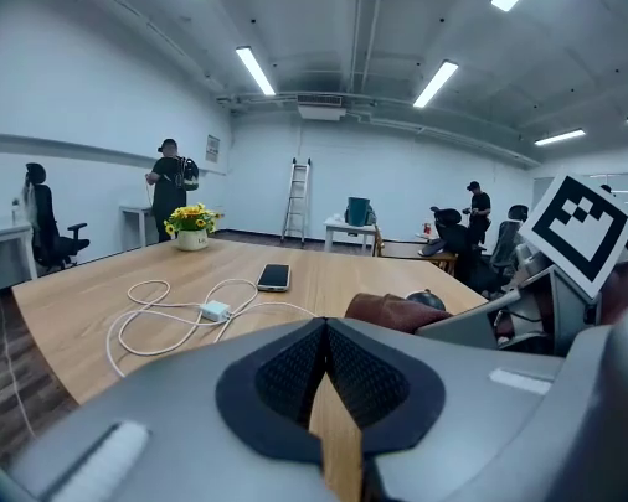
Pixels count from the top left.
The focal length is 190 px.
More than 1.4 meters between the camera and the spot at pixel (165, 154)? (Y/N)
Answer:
Y
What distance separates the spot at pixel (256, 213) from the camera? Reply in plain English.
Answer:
It's 4.29 meters away.
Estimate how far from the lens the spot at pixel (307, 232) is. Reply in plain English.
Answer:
4.25 meters from the camera.
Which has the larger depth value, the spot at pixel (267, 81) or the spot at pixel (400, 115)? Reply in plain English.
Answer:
The spot at pixel (400, 115), by depth.
